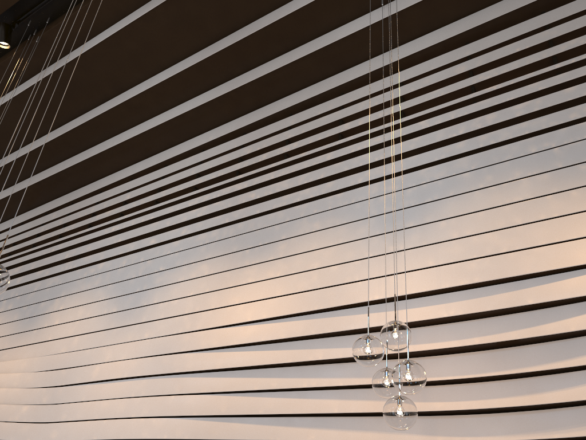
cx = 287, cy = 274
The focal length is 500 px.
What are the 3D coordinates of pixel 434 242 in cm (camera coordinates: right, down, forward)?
(103, -23, 351)

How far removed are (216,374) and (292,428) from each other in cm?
81

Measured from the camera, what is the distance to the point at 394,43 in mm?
4599

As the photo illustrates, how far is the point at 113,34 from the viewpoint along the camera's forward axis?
5.18m

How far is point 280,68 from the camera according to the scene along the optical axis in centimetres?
495

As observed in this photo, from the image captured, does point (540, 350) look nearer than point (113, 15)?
Yes

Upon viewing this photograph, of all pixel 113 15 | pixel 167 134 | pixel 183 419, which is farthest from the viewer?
pixel 167 134

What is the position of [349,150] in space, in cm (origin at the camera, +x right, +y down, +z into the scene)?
(54, -107, 436)

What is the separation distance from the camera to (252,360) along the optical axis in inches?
157

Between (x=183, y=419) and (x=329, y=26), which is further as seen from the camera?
(x=329, y=26)

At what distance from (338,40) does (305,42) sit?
393mm

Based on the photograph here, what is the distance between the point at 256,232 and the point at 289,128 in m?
1.30

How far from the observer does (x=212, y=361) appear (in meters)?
4.17

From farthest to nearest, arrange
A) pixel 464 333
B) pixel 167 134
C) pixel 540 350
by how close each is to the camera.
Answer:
pixel 167 134, pixel 464 333, pixel 540 350

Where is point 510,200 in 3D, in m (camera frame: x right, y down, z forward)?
(1.48, -0.49, 3.35)

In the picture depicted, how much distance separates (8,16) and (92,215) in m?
2.33

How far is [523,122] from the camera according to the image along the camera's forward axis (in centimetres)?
357

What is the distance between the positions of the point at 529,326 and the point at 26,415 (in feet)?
15.2

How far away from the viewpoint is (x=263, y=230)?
449 centimetres

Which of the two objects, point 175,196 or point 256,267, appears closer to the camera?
point 256,267

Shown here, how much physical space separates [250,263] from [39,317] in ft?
9.82

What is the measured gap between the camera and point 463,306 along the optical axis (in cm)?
326

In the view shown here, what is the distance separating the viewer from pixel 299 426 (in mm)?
3702
